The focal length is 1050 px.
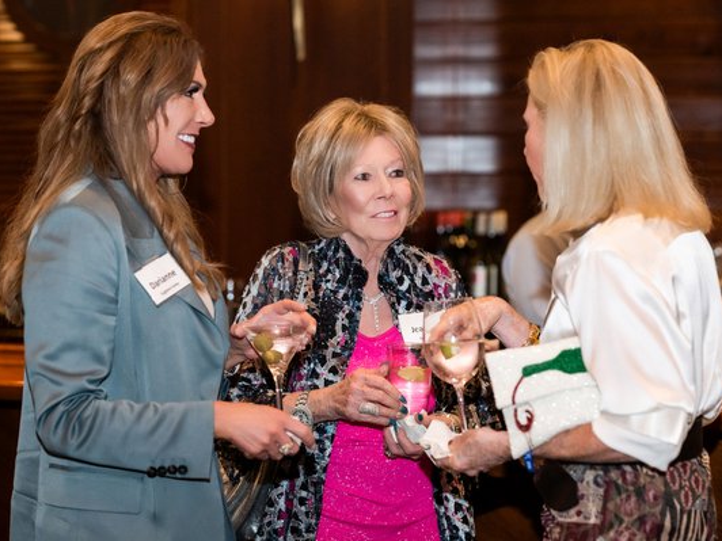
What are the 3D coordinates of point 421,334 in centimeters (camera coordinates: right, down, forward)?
(13, 14, 231)

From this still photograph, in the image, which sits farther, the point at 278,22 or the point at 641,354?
the point at 278,22

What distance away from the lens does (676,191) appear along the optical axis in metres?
1.80

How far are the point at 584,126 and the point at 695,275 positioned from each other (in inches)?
12.4

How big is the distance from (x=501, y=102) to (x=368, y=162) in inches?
116

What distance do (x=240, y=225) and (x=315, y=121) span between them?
8.99 ft

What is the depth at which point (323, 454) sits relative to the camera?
2.47m

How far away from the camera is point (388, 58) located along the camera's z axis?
17.1 ft

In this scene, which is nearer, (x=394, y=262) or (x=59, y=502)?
(x=59, y=502)

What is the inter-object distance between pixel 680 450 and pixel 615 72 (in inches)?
26.0

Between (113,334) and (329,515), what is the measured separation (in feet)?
2.75

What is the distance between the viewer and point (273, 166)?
5.27m

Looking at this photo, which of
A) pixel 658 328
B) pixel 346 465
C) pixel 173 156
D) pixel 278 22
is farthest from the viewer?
pixel 278 22

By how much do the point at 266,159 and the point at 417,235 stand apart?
85cm

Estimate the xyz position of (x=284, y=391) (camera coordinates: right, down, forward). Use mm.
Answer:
(-183, 288, 2500)

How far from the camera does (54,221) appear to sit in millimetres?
1852

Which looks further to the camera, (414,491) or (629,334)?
(414,491)

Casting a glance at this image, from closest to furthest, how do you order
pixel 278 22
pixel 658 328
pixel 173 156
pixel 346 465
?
pixel 658 328 → pixel 173 156 → pixel 346 465 → pixel 278 22

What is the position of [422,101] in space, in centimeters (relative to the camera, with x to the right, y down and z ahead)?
(32, -87, 538)

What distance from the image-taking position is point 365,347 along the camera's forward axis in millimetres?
2518

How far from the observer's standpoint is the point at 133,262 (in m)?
1.91

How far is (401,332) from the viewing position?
246 cm

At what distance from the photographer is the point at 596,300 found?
170 centimetres
